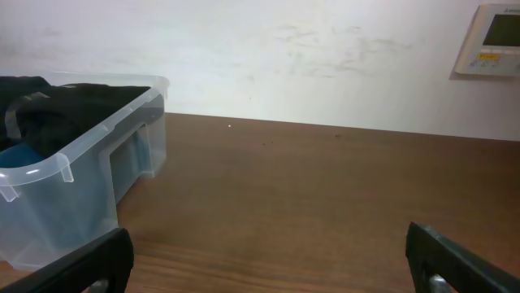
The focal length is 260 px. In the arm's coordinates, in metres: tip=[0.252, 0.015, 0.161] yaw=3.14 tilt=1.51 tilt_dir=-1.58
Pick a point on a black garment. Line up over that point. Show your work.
Black garment: at (57, 117)
Where the gripper would land: below the picture
Error right in the picture ≈ -0.196 m
Error up in the picture ≈ 0.172 m
Picture right, in the arm's axes = (cos(yaw), sin(yaw)) = (cos(3.14), sin(3.14)) = (-1.000, 0.002)
Picture up, in the arm's axes = (-sin(yaw), cos(yaw)) = (-0.002, -1.000)
Move = error right * picture right + error up * picture up = -0.196 * (-1.000, 0.002) + 0.172 * (-0.002, -1.000) = (0.196, -0.172) m
Goal = tip + move = (0.252, 0.015) + (0.196, -0.172) = (0.448, -0.157) m
Length of the move = sqrt(0.196^2 + (-0.172)^2) = 0.261 m
Lined up to begin with (within 0.02 m)? 0.261 >= 0.02, so no
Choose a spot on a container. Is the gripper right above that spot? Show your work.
Container: at (62, 192)
Where the gripper would land: below the picture
Error right in the picture ≈ -0.171 m
Error up in the picture ≈ 0.118 m
Picture right, in the arm's axes = (cos(yaw), sin(yaw)) = (cos(3.14), sin(3.14)) = (-1.000, 0.002)
Picture up, in the arm's axes = (-sin(yaw), cos(yaw)) = (-0.002, -1.000)
Move = error right * picture right + error up * picture up = -0.171 * (-1.000, 0.002) + 0.118 * (-0.002, -1.000) = (0.171, -0.118) m
Goal = tip + move = (0.252, 0.015) + (0.171, -0.118) = (0.423, -0.103) m
Length of the move = sqrt(0.171^2 + (-0.118)^2) = 0.208 m
Lined up (within 0.02 m)? 0.208 >= 0.02, so no
